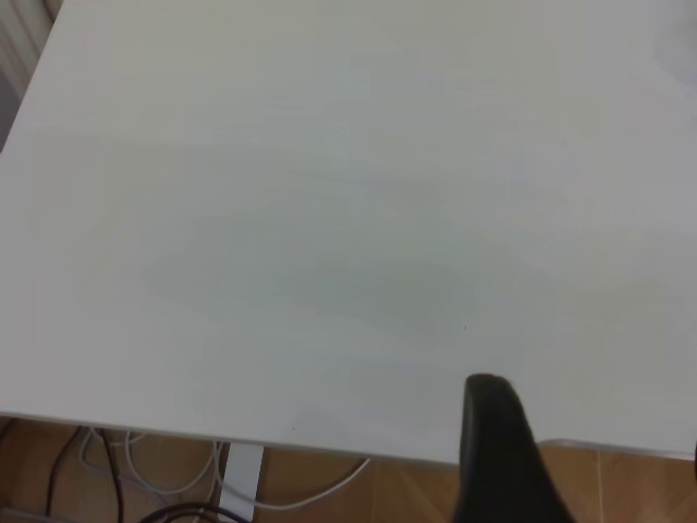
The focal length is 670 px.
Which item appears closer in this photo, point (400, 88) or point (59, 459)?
point (400, 88)

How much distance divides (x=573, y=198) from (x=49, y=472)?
1303 millimetres

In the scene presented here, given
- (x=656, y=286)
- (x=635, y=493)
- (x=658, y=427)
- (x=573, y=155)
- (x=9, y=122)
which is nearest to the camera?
(x=658, y=427)

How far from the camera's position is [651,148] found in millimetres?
570

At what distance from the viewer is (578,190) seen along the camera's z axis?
0.550 metres

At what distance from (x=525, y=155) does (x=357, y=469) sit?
3.182ft

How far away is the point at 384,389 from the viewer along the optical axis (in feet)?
1.553

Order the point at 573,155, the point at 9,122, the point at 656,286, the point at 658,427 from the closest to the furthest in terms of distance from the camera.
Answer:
the point at 658,427
the point at 656,286
the point at 573,155
the point at 9,122

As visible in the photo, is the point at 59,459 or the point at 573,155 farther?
the point at 59,459

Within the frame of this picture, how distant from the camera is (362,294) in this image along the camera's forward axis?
19.82 inches

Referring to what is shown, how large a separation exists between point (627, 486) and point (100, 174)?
1274mm

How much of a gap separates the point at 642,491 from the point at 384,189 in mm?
1158

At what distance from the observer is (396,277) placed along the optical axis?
0.511 metres

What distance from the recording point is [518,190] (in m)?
0.548

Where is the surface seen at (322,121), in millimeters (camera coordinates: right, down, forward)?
(-28, -127, 571)

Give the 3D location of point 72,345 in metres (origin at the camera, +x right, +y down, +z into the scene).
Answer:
(-0.202, 0.054, 0.479)

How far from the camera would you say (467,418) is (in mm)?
106

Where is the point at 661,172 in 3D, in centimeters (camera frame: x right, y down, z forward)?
(25.4, -8.1, 56.0)

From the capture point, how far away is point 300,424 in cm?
46.1

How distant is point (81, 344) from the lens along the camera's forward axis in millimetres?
480

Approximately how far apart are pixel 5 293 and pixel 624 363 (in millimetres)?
454

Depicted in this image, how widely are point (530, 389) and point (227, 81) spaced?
36.1 cm

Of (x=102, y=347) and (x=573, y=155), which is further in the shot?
(x=573, y=155)
